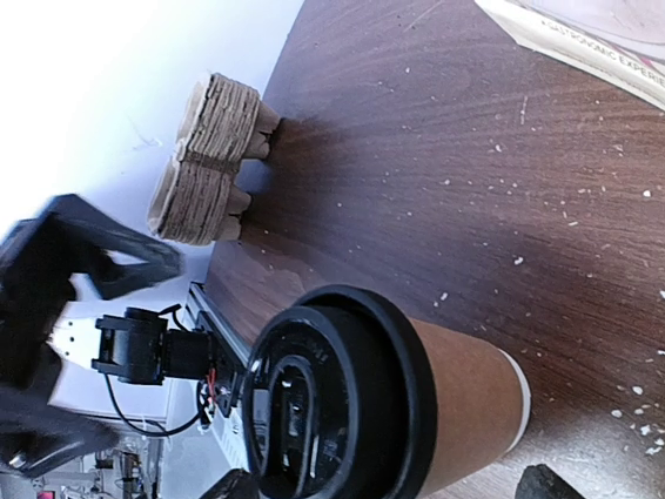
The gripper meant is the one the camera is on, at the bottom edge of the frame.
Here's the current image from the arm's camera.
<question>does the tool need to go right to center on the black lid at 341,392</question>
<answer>No</answer>
